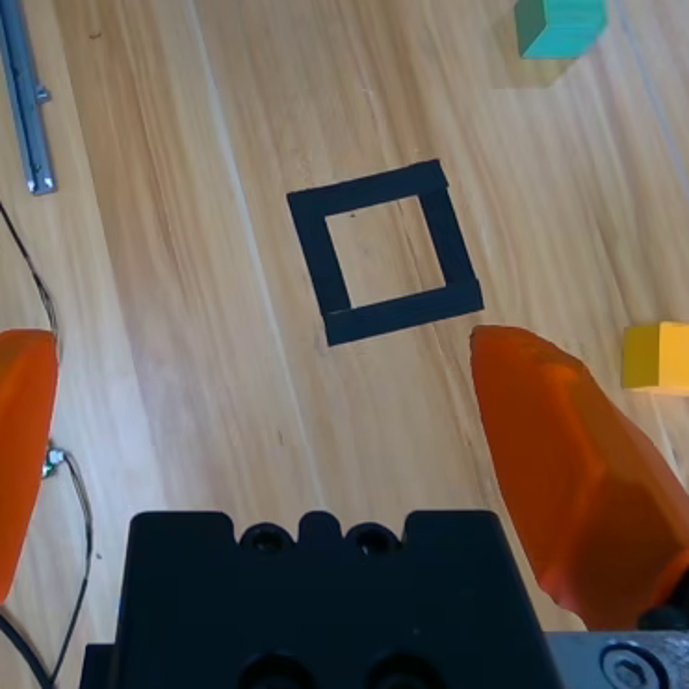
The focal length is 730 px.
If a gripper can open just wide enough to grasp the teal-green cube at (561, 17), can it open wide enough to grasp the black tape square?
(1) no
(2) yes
1
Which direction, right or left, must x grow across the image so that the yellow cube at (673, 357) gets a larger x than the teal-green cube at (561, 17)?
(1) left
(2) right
2
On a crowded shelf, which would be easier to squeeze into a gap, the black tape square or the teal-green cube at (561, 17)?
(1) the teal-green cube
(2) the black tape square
1
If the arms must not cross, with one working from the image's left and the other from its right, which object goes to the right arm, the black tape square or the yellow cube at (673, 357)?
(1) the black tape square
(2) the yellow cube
2
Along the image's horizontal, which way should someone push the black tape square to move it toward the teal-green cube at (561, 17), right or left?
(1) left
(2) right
2
